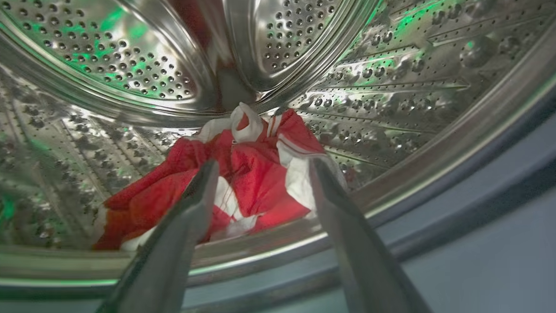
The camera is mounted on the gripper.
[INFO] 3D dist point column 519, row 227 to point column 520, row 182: 0.021 meters
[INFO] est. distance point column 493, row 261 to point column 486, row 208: 0.026 meters
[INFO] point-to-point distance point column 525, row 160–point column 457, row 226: 0.046 meters
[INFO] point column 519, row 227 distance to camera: 0.108 meters
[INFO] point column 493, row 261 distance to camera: 0.114 meters
